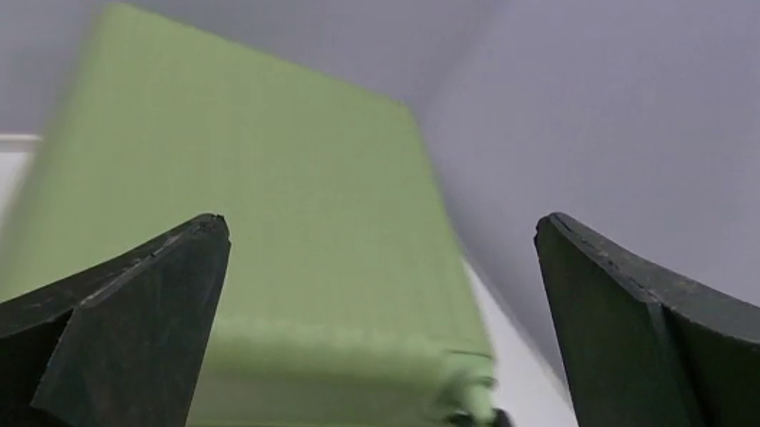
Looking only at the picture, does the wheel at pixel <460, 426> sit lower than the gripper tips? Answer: yes
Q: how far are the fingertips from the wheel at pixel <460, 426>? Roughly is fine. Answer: around 338 millimeters
